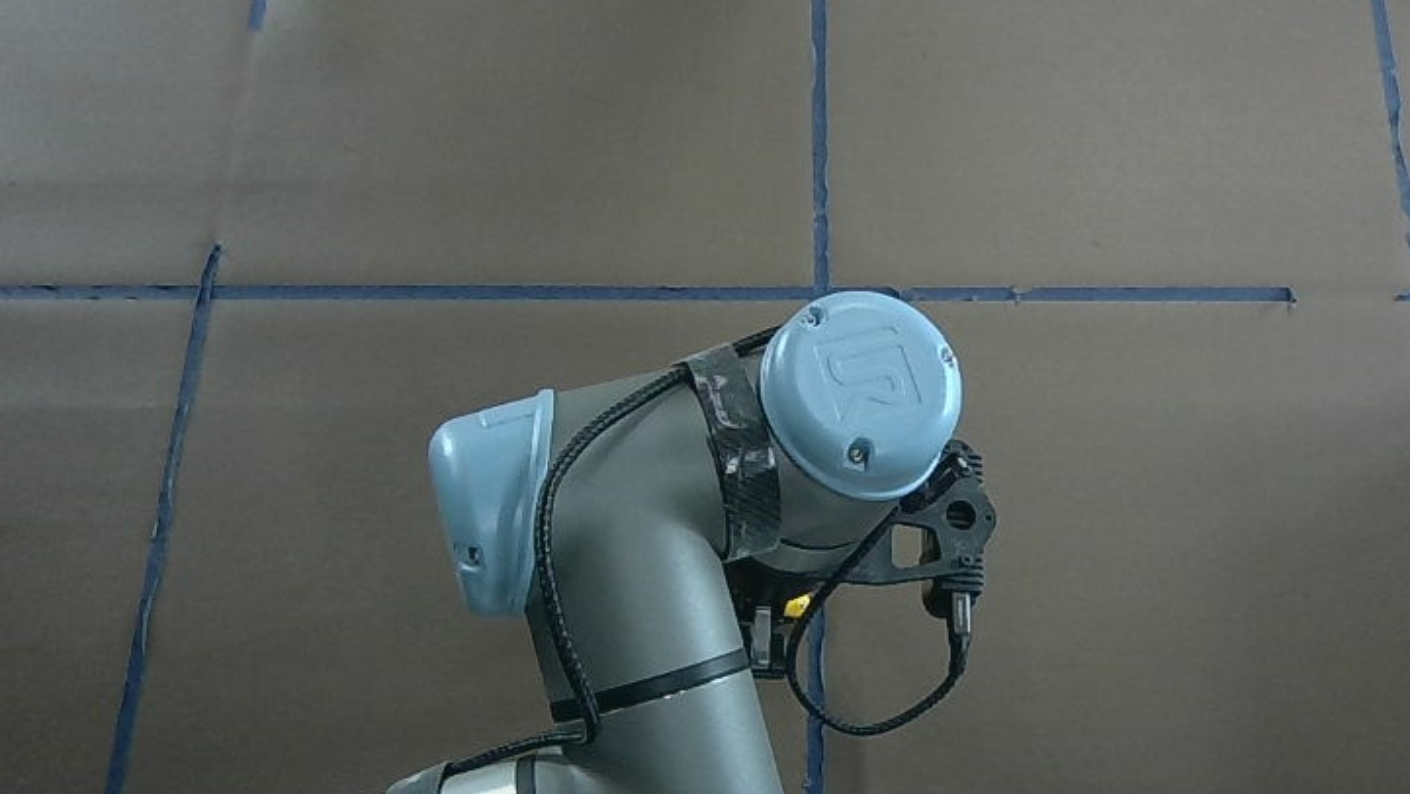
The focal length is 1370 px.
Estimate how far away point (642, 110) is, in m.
0.946
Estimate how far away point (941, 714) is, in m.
0.794
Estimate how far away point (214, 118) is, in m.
0.939
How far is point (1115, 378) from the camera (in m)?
0.884
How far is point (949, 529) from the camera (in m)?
0.659
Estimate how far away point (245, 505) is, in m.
0.843
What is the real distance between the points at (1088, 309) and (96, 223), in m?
0.659
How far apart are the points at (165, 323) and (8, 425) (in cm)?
11.1
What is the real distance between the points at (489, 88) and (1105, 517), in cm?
51.2
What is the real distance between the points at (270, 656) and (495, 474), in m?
0.422
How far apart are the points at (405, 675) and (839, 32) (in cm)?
52.8
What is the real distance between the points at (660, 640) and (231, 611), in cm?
45.8
